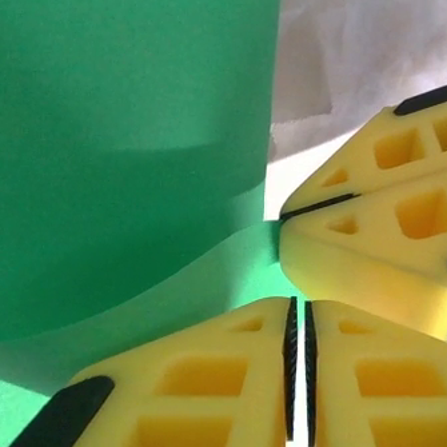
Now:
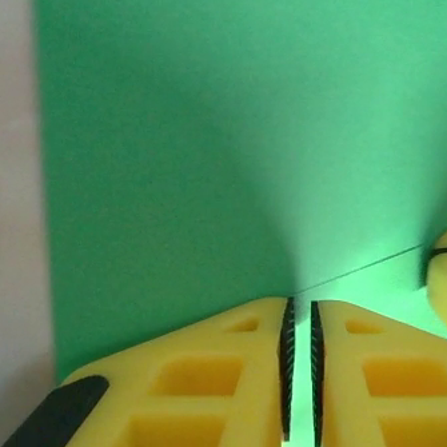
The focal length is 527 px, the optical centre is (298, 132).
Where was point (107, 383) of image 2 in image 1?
on the gripper
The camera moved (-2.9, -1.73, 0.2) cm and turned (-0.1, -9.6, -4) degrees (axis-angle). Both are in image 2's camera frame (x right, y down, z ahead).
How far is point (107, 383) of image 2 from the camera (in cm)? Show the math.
Match in image 1: it moves with the camera, so can't triangulate
Depth ~ 6.3 cm
